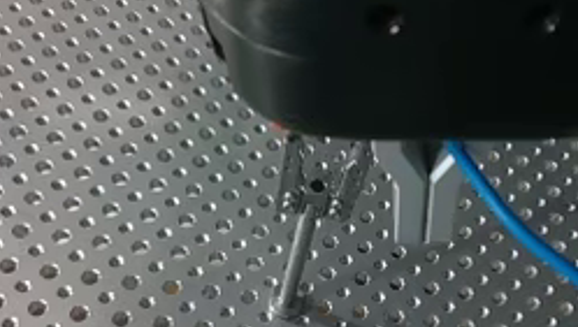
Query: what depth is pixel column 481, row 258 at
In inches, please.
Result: 15.8 inches or so.
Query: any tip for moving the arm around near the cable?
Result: Keep it slack, avoid snagging.
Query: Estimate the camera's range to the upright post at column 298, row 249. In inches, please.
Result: Looks like 12.4 inches.
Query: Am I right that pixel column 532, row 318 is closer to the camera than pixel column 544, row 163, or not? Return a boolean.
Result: True
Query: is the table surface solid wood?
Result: No, it's a shiny metal sheet full of round holes.
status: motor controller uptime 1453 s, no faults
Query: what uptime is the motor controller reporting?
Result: It's reporting an uptime of 1453 s.
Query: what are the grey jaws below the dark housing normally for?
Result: They're normally used to grip and hold objects.
